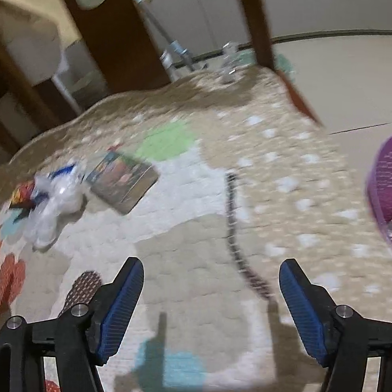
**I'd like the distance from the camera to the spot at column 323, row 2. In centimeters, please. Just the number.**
100.5

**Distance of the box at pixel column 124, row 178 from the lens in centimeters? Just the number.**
25.5

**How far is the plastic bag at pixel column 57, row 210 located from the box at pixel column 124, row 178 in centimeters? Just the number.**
9.6

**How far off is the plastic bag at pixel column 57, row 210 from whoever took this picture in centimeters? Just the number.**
25.8

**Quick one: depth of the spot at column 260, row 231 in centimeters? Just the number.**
18.5

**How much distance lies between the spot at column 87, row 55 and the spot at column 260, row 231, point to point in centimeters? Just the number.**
161.9

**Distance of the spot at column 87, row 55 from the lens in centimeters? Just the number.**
127.1

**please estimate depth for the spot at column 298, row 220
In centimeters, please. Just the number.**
17.6

